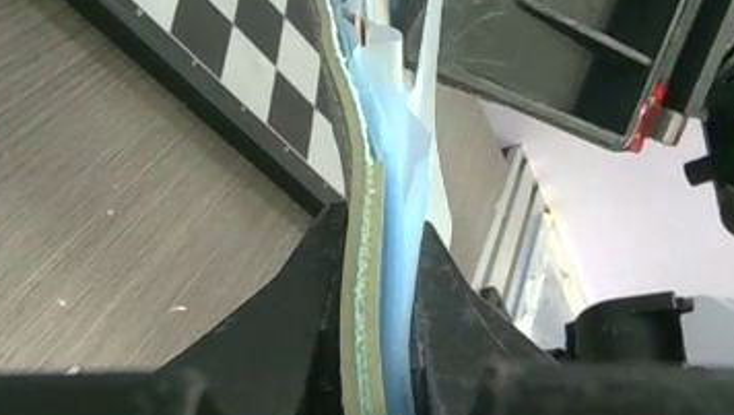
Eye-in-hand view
Determine whether pixel (x=217, y=219) is positioned at a distance of less than 70cm from the camera. Answer yes or no. Yes
How far away does pixel (x=231, y=149) sit from the point where this was shot? Measure in cm. Tell me briefly. Approximately 43.1cm.
camera to pixel (x=196, y=9) distance pls
Measure in cm. Tell me briefly. Its depth is about 39.7cm.
Which is the far one, pixel (x=36, y=246) or pixel (x=365, y=316)? Tell me briefly. Pixel (x=36, y=246), I'd say.
